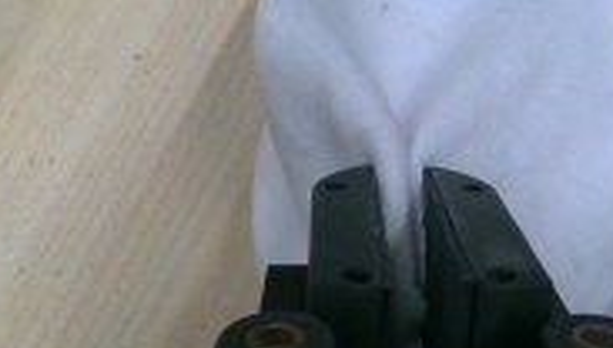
Operator: How far into the scene is the surface at (202, 205), counting from the camera in cm? Roughly is fine.
Robot: 14
Operator: What's the distance between the surface at (135, 286) and the surface at (202, 205) in cm? Roughly is fine.
Robot: 2
Operator: Report the point-to-point distance between the surface at (293, 199) and the surface at (175, 115). (in cm) Roughly is fine.
Robot: 3
Operator: I'd like the distance from the camera to the surface at (293, 199). (in cm) Roughly is fine.
Robot: 12
Operator: Need depth of the surface at (504, 88) from the camera. (in cm) Roughly is fine.
Robot: 12
Operator: How far into the scene is the surface at (249, 289), counting from the camera in cm? Roughly is fine.
Robot: 13
